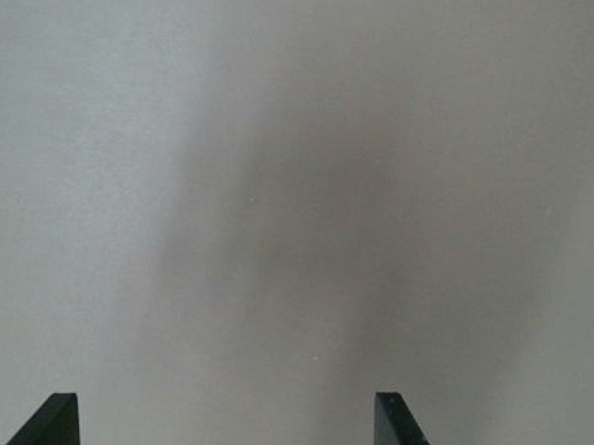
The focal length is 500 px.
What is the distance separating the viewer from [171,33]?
12.10 inches

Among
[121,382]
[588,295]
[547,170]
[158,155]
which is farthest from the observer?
[588,295]

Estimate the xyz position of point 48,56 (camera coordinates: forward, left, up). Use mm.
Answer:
(296, 153, 102)

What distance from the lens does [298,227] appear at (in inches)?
13.60

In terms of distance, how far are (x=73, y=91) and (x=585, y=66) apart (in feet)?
1.142

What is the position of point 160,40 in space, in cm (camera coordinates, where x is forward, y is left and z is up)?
(30.7, 8.6, 11.4)

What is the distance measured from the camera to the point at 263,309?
1.153ft

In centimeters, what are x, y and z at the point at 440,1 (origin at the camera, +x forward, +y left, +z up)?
(33.6, -9.4, 14.6)

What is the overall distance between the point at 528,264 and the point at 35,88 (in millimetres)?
361

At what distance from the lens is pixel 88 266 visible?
32.3 cm

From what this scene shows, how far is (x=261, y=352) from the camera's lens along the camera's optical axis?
0.357 meters

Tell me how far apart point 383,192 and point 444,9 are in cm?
12.8

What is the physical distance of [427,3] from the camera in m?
0.334

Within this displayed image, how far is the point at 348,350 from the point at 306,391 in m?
0.042

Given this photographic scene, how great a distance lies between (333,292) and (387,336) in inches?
2.11

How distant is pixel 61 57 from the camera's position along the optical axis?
29.8cm

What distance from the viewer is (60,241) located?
1.040 feet

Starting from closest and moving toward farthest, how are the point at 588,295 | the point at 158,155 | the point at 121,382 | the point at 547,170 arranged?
the point at 158,155 → the point at 121,382 → the point at 547,170 → the point at 588,295

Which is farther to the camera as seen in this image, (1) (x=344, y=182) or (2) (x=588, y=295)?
(2) (x=588, y=295)

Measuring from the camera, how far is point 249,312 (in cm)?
35.0

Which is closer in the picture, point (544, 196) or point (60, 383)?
point (60, 383)

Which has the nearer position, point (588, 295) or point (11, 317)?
point (11, 317)

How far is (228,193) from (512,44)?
0.219 m
